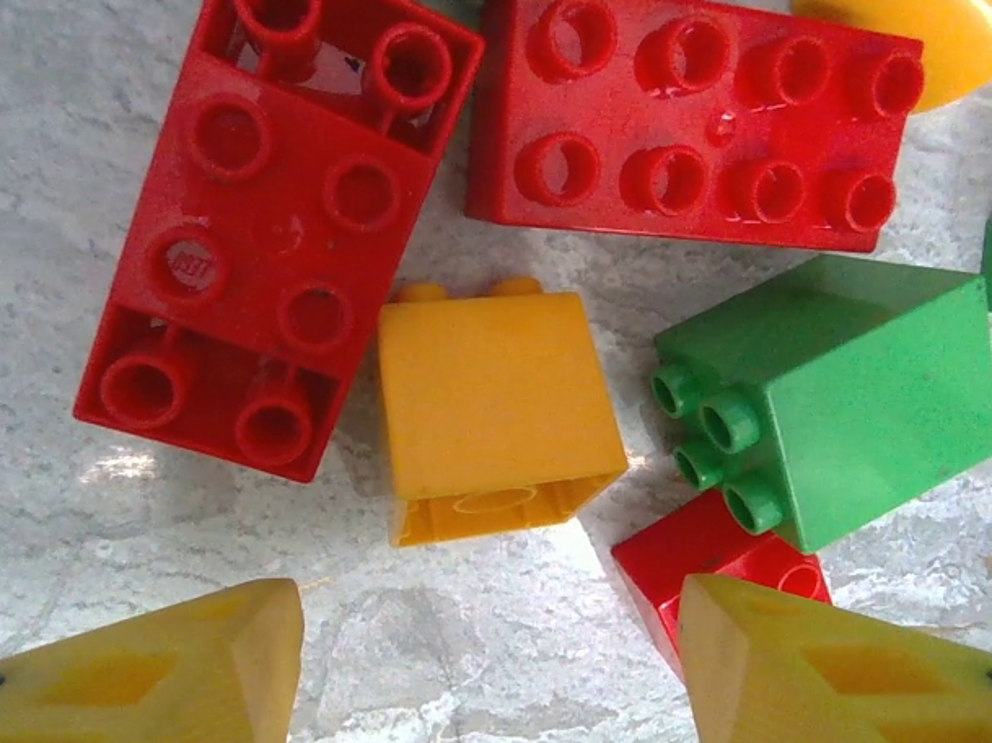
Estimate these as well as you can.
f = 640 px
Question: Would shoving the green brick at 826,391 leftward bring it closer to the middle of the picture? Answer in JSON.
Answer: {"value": "yes"}

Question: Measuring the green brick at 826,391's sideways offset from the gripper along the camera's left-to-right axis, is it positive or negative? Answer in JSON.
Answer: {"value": "positive"}

